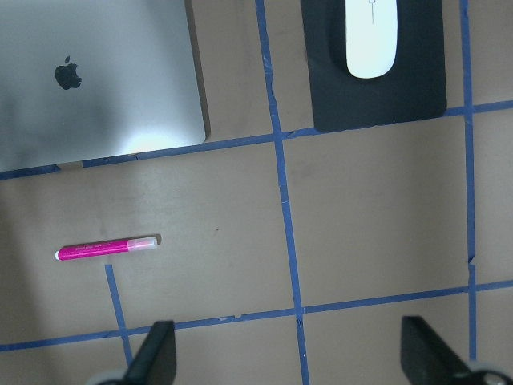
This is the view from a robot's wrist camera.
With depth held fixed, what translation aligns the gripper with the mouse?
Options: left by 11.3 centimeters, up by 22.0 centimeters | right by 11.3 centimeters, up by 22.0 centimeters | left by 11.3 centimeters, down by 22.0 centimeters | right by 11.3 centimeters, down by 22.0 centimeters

right by 11.3 centimeters, up by 22.0 centimeters

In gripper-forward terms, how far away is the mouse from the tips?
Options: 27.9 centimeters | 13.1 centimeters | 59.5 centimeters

27.9 centimeters

